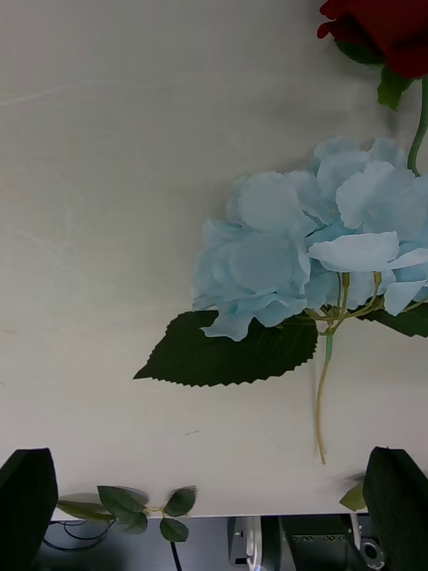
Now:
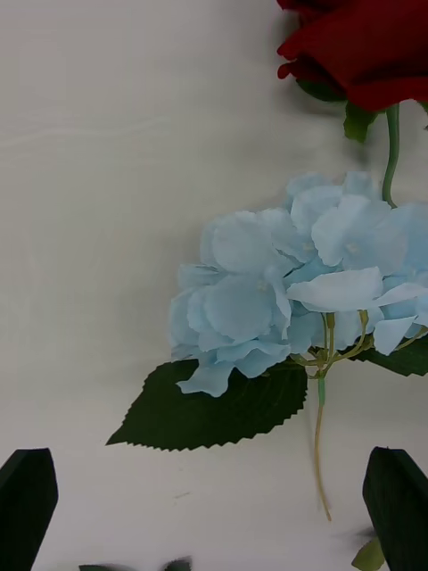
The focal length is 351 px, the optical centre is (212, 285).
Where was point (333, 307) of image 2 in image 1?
[350, 267]
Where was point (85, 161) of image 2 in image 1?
[122, 114]
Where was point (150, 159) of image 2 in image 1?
[184, 115]
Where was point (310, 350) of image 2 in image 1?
[323, 308]
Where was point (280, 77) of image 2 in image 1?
[319, 36]
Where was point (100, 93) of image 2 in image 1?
[140, 45]
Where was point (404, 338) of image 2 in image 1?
[412, 301]
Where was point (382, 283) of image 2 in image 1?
[399, 247]
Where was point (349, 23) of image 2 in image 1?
out of view
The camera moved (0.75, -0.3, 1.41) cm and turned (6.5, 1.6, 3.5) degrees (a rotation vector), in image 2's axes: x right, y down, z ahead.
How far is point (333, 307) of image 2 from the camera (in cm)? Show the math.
Same point in image 1: (350, 267)
Lens distortion: small
Without the rotation = (350, 267) rotated by (-6.5, -1.6, -3.5) degrees = (339, 299)
Disparity in y = 299 − 307 = -8 px, too small to triangulate
Estimated depth ≈ 14.5 cm
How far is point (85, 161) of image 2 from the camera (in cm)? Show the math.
Same point in image 1: (122, 114)
Lens distortion: small
Without the rotation = (122, 114) rotated by (-6.5, -1.6, -3.5) degrees = (107, 166)
Disparity in x = 107 − 85 = 22 px
Pixels from centre = 107 − 212 = -105 px
Depth = (focal length × move right − pixels from centre × move ahead) / disparity = (351 × 0.75 − (-105) × 1.41) / 22 = (263.25 − (-148.05)) / 22 = 411.3 / 22 = 18.7 cm
